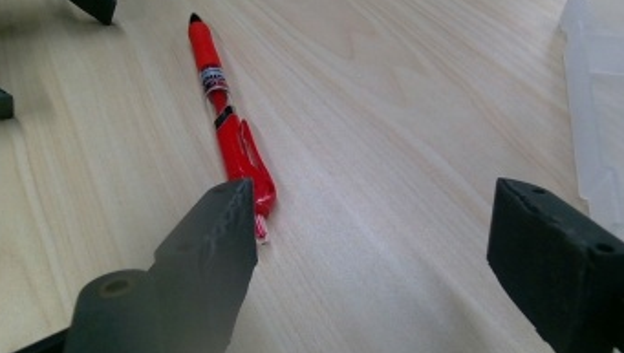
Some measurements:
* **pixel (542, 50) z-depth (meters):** 0.189
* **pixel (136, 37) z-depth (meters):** 0.226
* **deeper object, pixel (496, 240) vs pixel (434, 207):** pixel (434, 207)
